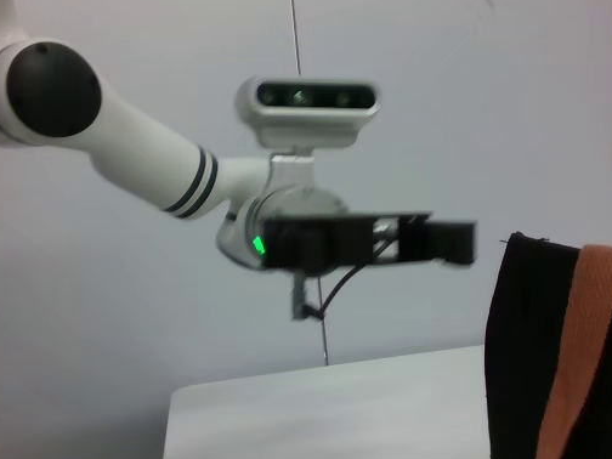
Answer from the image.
[INFO] depth reading for the surface at 605,146: 928 mm.
[INFO] range delta the surface at 111,334 minus the surface at 185,447: 195 mm.
[INFO] estimated depth of the surface at 102,309: 857 mm.
[INFO] est. distance the surface at 432,355 to the surface at 11,242: 505 mm.
[INFO] the surface at 432,355 distance from lens: 888 mm.
[INFO] spatial distance the surface at 102,309 to the surface at 214,0: 374 mm.
